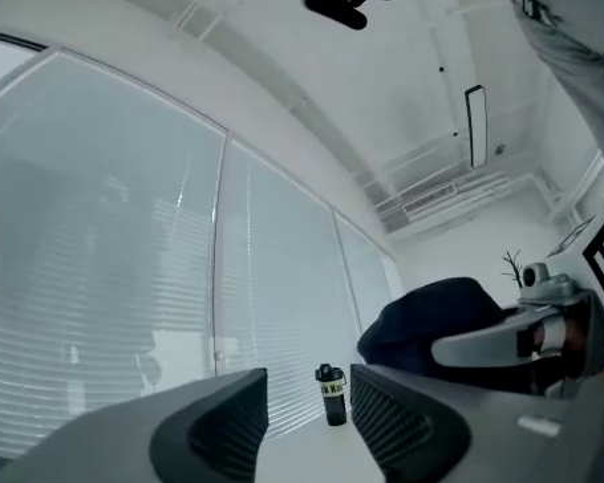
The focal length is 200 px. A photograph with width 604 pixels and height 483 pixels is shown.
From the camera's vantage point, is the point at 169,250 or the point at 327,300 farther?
the point at 327,300

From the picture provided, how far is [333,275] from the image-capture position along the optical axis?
136.0 centimetres

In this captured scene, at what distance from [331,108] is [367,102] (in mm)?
399

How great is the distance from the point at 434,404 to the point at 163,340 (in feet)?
2.123

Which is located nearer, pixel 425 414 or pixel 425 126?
pixel 425 414

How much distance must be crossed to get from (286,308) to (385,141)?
2473mm

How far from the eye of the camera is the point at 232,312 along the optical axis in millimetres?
678

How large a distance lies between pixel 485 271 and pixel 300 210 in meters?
2.898

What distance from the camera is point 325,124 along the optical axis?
2246 mm

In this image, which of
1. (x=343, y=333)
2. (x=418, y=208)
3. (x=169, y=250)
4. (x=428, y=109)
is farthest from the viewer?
(x=418, y=208)

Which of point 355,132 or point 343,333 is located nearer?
point 343,333

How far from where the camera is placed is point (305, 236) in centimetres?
129.1

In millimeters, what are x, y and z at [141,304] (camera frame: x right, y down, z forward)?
(-461, 165, 460)

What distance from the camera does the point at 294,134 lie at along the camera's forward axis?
6.240ft

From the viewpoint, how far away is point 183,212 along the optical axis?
0.705 metres

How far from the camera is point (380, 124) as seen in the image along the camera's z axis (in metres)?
2.197

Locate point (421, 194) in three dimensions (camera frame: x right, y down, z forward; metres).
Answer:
(1.875, -0.792, 2.908)

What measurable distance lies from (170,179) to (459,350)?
941 mm

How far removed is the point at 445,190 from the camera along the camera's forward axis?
2.717 metres

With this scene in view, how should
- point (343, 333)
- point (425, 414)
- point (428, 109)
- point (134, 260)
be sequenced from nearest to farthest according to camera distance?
1. point (425, 414)
2. point (134, 260)
3. point (343, 333)
4. point (428, 109)

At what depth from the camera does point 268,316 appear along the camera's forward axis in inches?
31.26

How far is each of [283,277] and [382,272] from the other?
169.5 centimetres

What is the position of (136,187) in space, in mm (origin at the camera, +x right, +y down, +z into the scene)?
(-578, -209, 588)
